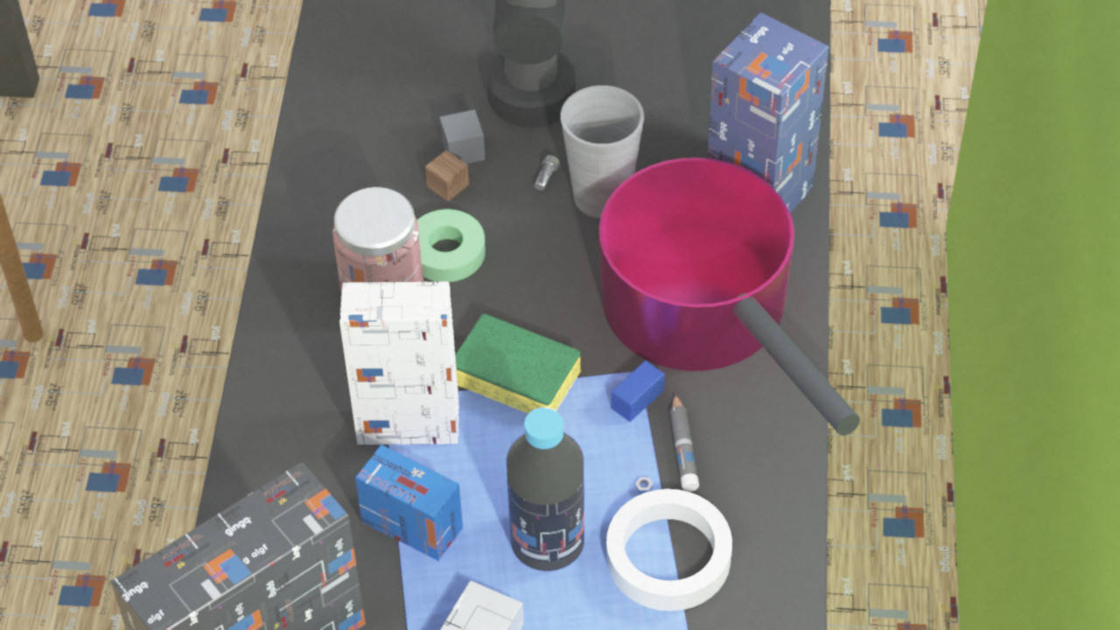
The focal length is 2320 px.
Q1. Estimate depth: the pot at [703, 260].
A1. About 2.12 metres

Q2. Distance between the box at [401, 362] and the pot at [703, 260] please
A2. About 0.35 metres

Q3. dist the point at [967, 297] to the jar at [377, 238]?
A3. About 1.27 metres

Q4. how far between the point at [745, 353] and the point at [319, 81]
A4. About 0.53 metres

